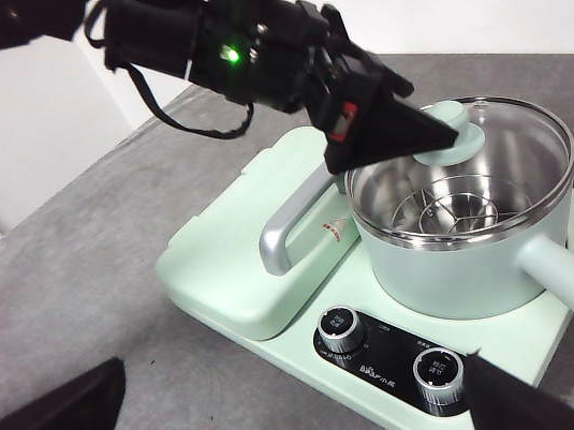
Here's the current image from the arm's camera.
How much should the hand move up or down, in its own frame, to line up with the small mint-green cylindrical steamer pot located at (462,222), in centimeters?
4.2 cm down.
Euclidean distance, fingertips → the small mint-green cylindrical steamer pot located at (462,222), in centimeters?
29.9 cm.
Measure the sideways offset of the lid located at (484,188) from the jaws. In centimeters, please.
15.1 cm to the right.
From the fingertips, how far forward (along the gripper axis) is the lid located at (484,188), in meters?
0.275 m.
